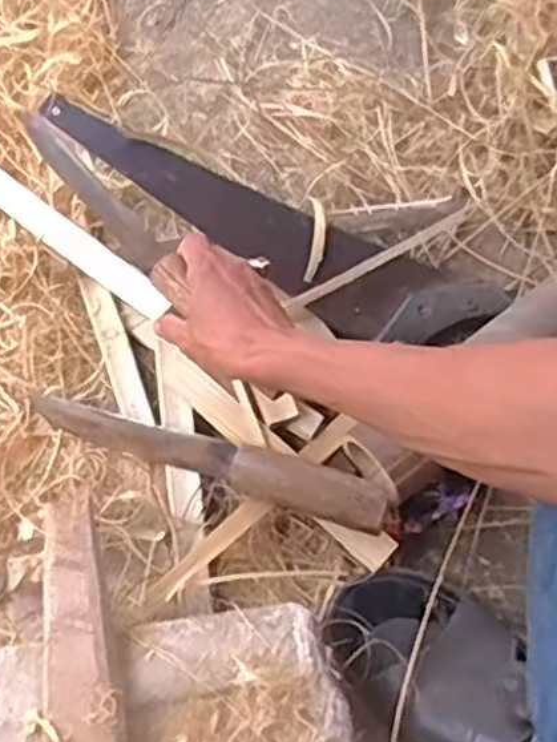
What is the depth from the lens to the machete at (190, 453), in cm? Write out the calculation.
Opposite edges: (32, 401), (389, 512)
Actual span parallel to the image plane ≈ 29.7 cm
Apparent span = √((389 - 32)² + (512 - 401)²) = 374 px
Focal length ≈ 810 px
Distance from the camera = focal length × actual span / apparent span = 810 × 29.7 / 374 = 64.3 cm
